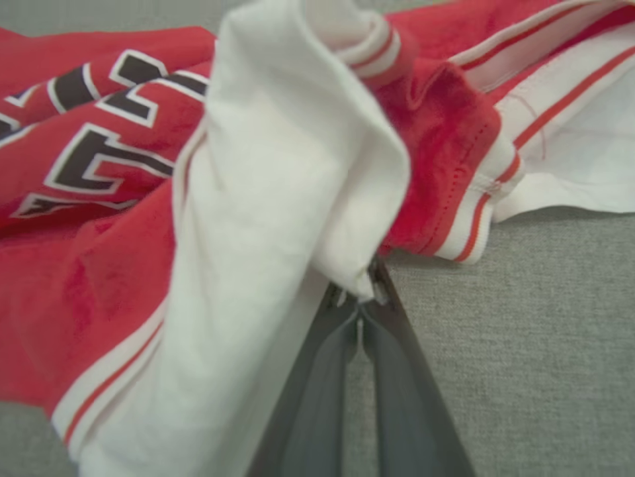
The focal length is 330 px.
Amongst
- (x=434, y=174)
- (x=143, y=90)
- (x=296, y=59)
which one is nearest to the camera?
(x=296, y=59)

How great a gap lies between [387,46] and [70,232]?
13.3 cm

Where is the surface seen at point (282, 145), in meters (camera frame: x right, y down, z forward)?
(-0.007, -0.019, 0.067)

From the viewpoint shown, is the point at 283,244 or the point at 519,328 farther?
the point at 519,328

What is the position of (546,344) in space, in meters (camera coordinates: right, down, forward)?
(0.081, 0.037, 0.107)

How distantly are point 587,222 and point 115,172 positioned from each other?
18.6cm

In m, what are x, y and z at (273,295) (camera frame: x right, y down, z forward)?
(-0.009, 0.012, 0.068)

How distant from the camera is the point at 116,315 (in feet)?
0.363

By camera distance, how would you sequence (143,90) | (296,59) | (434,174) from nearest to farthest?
1. (296,59)
2. (434,174)
3. (143,90)

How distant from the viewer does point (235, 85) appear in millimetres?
68

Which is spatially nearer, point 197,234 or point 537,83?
point 197,234

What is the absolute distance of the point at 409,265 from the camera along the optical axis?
12.3 centimetres

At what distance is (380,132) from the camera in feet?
0.204

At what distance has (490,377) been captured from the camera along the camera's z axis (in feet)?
0.343

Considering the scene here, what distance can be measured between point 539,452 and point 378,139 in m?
0.109

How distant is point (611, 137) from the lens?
0.136 meters

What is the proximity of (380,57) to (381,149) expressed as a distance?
2.2cm

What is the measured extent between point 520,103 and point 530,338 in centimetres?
8.5

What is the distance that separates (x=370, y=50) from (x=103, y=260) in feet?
0.332

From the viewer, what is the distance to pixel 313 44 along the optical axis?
0.059 metres

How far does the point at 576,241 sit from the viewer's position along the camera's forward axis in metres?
0.122

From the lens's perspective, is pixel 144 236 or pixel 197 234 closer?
pixel 197 234

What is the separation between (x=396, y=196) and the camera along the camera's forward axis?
67 mm
